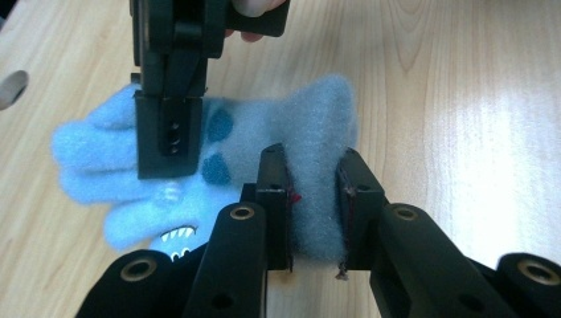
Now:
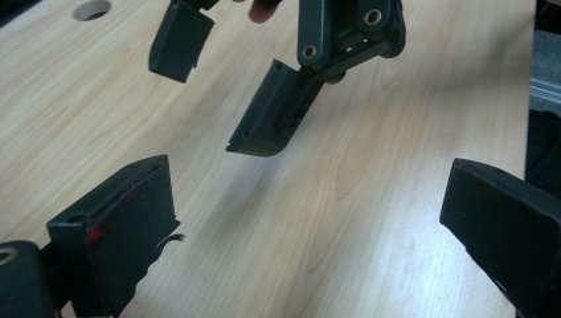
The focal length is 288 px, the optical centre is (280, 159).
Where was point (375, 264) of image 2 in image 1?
out of view
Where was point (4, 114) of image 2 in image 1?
out of view
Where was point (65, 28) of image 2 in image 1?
out of view
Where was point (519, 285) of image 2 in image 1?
on the gripper
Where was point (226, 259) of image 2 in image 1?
out of view
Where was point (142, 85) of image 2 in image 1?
hidden
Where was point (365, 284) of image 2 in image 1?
out of view
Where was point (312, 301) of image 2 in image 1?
out of view
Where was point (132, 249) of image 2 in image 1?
on the gripper
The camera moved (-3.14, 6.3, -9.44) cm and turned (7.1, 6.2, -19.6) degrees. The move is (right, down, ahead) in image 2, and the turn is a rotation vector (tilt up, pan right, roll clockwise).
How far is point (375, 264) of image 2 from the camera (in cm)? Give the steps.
In image 1: out of view, so can't triangulate
Depth ≈ 19.9 cm
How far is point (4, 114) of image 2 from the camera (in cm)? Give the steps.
In image 1: out of view, so can't triangulate
Depth ≈ 28.8 cm
